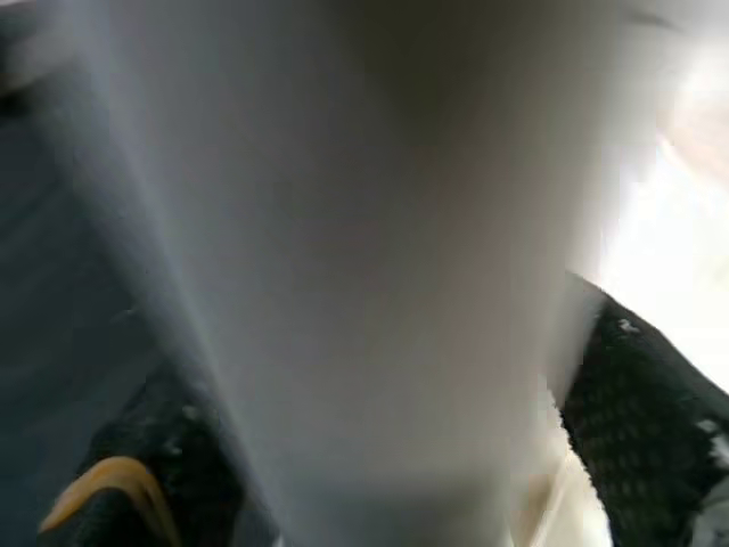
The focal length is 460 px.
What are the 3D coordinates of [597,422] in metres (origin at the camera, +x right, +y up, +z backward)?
(0.035, -0.023, -0.070)

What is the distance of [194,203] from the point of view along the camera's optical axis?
0.047m

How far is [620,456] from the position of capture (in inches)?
2.53

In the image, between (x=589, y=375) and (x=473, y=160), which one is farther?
(x=589, y=375)

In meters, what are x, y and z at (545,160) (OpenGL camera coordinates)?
(0.020, 0.012, -0.052)

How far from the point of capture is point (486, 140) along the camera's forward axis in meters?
0.049

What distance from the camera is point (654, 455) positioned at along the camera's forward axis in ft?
0.197

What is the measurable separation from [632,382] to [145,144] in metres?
0.071

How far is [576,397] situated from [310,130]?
61 mm

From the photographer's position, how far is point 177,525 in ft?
0.200

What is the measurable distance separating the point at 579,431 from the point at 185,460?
0.195 feet

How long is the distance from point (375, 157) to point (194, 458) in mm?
46

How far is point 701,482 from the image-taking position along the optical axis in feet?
0.175

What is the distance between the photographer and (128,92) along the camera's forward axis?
4.8 centimetres

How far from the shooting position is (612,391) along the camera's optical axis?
0.069 m

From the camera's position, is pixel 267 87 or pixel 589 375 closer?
pixel 267 87

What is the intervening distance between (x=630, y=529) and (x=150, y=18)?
0.272ft

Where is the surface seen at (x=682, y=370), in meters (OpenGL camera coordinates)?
(0.044, -0.014, -0.063)

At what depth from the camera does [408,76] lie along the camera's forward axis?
4.5 cm

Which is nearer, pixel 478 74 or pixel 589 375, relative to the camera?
pixel 478 74

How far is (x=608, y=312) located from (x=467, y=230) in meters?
0.036
